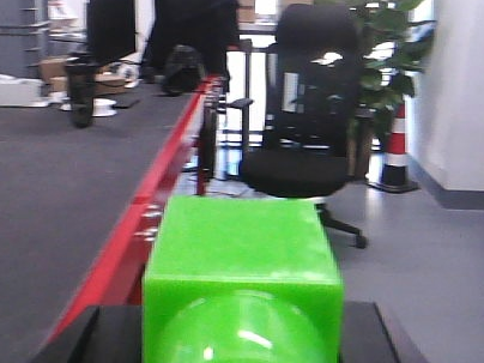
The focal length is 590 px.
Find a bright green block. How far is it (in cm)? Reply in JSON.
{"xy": [243, 286], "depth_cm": 9.1}
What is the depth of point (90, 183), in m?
1.143
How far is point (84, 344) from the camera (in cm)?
10.5
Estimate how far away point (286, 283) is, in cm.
9.1
